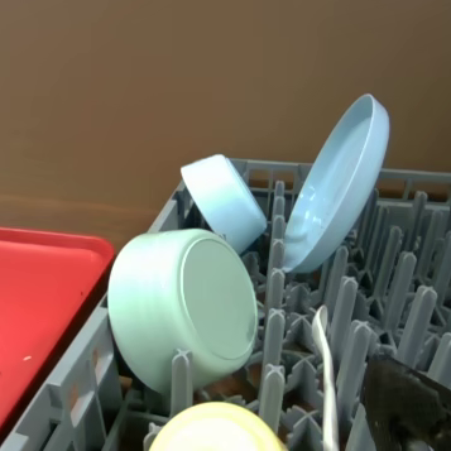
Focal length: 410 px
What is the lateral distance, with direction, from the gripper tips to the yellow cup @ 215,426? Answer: 20 mm to the right to line up with the yellow cup @ 215,426.
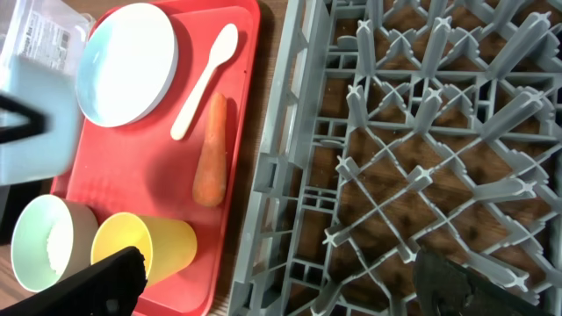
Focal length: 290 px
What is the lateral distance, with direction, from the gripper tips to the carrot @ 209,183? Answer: 73 mm to the left to line up with the carrot @ 209,183.
